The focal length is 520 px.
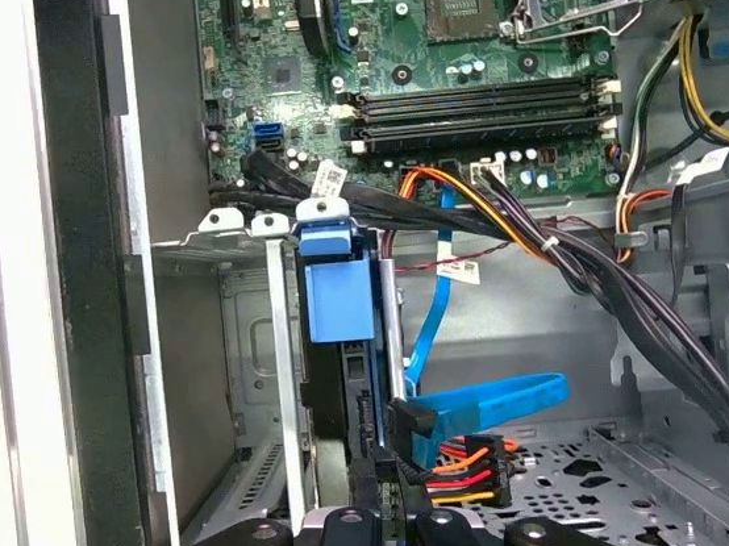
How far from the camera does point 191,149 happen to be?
273mm

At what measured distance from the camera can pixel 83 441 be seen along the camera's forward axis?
15.7 centimetres

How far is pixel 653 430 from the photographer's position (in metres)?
0.30

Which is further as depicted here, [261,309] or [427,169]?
[261,309]

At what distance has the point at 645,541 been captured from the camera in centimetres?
20.3

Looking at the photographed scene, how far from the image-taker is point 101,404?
157 millimetres

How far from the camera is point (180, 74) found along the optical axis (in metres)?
0.27

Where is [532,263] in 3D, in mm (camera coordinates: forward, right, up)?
(331, 106, 6)

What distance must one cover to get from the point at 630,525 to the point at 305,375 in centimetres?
15.3

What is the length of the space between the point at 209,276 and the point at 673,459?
275 millimetres

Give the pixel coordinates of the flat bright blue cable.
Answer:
(482, 400)

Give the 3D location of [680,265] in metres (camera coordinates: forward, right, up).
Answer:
(0.243, 0.146, 0.004)

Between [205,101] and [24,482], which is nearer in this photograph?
[205,101]

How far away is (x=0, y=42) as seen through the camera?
33.6 centimetres

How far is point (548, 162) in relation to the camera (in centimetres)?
30.7

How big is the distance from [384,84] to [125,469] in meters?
0.25

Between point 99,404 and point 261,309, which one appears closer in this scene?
point 99,404

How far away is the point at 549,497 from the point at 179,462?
0.17 meters
